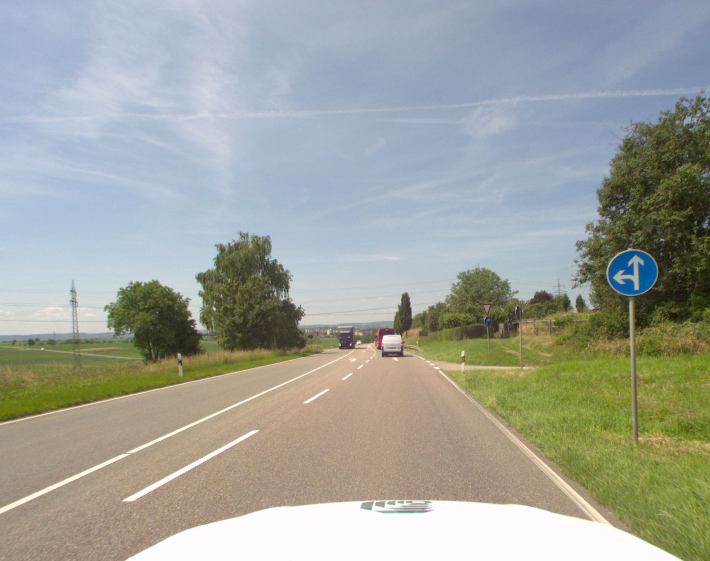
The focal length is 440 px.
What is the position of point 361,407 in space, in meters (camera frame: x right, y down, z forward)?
(0.15, 2.83, 9.58)

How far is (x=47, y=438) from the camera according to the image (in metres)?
7.52

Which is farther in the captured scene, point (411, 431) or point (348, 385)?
point (348, 385)

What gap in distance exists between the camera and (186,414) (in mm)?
9491

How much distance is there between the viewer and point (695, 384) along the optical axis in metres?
8.22

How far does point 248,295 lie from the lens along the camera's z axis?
44819 mm

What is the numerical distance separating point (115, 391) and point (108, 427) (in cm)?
581

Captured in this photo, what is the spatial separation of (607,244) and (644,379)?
15.1 metres

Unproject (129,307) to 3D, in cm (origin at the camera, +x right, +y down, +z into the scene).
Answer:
(-3133, 399, 6375)

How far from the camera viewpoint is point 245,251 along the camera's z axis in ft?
173

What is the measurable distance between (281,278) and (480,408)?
47.5 m

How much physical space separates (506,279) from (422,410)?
2712 inches

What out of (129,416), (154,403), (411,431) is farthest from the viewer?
(154,403)

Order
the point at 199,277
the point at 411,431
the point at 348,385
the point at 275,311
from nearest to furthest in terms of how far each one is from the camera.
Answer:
the point at 411,431 < the point at 348,385 < the point at 275,311 < the point at 199,277

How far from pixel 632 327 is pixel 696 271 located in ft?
12.6

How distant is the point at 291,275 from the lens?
5695 centimetres

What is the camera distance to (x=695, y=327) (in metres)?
18.5

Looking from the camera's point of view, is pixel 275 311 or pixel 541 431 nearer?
pixel 541 431

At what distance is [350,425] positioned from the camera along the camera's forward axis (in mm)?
7582

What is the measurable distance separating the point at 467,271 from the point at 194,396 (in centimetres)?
6777

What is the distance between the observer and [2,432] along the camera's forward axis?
26.8ft

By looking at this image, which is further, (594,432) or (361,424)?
(361,424)

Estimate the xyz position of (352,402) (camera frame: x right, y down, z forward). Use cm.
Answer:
(-4, 296, 1043)
